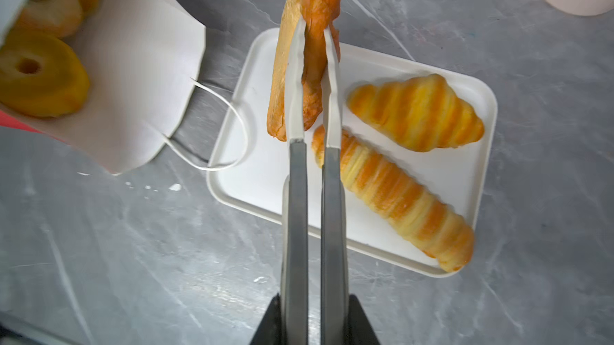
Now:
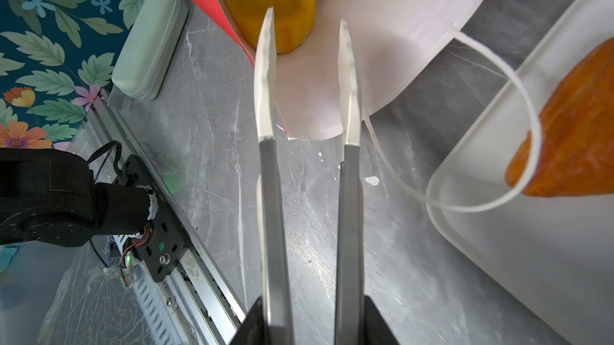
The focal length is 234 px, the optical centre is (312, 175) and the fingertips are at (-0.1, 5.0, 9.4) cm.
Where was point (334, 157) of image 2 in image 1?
[141, 181]
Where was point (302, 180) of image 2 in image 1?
[118, 211]
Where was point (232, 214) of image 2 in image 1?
[52, 274]
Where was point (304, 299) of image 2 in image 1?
[148, 304]
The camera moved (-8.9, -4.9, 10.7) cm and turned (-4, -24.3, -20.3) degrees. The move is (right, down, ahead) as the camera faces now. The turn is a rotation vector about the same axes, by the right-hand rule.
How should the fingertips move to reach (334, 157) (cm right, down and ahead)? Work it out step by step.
Same point in image 1: (141, 181)
Lens distortion: small
Without the rotation = (141, 181) rotated by (4, 24.3, 20.3) degrees = (270, 131)
Parallax in x = 270 − 334 = -64 px
Pixels from centre = 270 − 312 = -42 px
Depth = (focal length × move right − pixels from centre × move ahead) / parallax = (234 × (-8.9) − (-42) × 10.7) / (-64) = (-2082.6 − (-449.4)) / (-64) = -1633.2 / (-64) = 25.5 cm
Right of the camera ≈ 2.4 cm
Down from the camera ≈ -1.8 cm
From the fingertips = (right, down, depth) − fingertips = (2.4, -1.8, 25.5) − (-0.1, 5.0, 9.4) = (2.5, -6.8, 16.1) cm
Between the fingers? no
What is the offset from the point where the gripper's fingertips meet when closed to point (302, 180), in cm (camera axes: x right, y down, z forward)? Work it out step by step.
Same point in image 1: (118, 211)
Lens distortion: small
Without the rotation = (118, 211) rotated by (4, 24.3, 20.3) degrees = (248, 149)
Parallax in x = 248 − 302 = -54 px
Pixels from centre = 248 − 312 = -64 px
Depth = (focal length × move right − pixels from centre × move ahead) / parallax = (234 × (-8.9) − (-64) × 10.7) / (-54) = (-2082.6 − (-684.8)) / (-54) = -1397.8 / (-54) = 25.9 cm
Right of the camera = (x − centre x) × depth / focal length = (302 − 312) × 25.9 / 234 = -1.1 cm
Down from the camera = (y − centre y) × depth / focal length = (180 − 175) × 25.9 / 234 = 0.6 cm
From the fingertips = (right, down, depth) − fingertips = (-1.1, 0.6, 25.9) − (-0.1, 5.0, 9.4) = (-1.0, -4.4, 16.5) cm
Between the fingers? no
